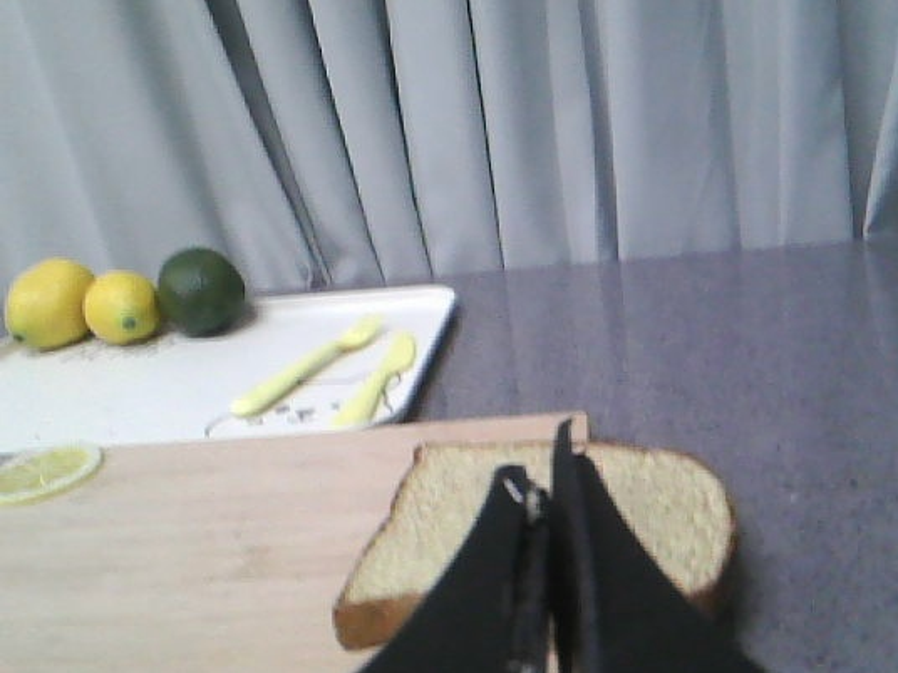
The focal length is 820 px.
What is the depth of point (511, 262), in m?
0.803
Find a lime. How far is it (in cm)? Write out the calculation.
Location: (198, 283)
Endpoints: (169, 259), (232, 322)
Size in pixels = sqrt((232 - 169)^2 + (322 - 259)^2) = 89 px
Real size: about 7.1 cm
Depth = focal length * real size / size in pixels = 820 * 7.1 / 89 = 65.4 cm
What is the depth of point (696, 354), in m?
0.555
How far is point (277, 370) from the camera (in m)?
0.597
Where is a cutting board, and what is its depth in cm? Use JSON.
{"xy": [170, 590], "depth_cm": 33.8}
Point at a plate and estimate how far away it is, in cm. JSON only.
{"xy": [165, 389], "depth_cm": 58.7}
